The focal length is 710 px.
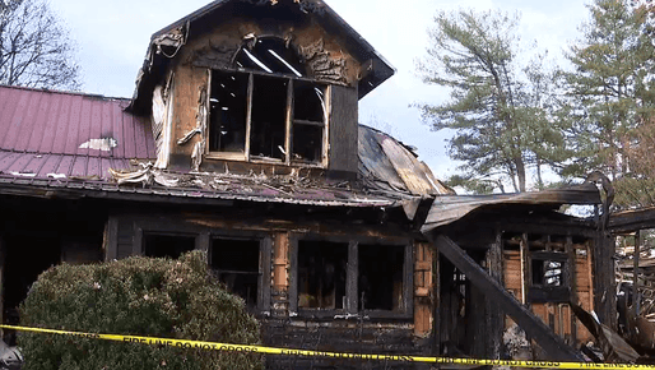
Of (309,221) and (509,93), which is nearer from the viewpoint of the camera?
(309,221)

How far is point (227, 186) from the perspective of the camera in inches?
435

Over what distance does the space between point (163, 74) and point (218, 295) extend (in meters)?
7.38

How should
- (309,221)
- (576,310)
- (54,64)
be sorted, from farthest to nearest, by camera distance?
(54,64)
(309,221)
(576,310)

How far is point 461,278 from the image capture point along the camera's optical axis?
45.1ft

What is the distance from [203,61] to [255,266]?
18.1ft

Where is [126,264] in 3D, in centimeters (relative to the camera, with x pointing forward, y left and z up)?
(670, 191, -76)

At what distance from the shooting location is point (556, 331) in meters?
11.8

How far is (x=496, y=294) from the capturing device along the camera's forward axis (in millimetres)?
9040

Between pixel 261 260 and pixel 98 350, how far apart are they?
16.6 ft

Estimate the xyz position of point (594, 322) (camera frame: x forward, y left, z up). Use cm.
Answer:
(837, -310, -159)

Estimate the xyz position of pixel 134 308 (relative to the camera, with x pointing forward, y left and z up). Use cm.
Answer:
(634, 174, -111)

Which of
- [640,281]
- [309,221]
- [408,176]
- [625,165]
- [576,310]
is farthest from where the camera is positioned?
[625,165]

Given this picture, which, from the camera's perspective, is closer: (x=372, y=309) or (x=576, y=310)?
(x=576, y=310)

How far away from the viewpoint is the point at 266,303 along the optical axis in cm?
1097

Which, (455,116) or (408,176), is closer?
(408,176)

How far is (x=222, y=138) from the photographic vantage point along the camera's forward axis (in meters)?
16.7

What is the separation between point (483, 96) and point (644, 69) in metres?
6.73

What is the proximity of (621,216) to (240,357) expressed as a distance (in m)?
7.07

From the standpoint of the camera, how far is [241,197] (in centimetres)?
1049

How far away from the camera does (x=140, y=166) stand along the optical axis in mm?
12158

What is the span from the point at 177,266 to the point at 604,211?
734 cm

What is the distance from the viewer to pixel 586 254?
41.6 ft
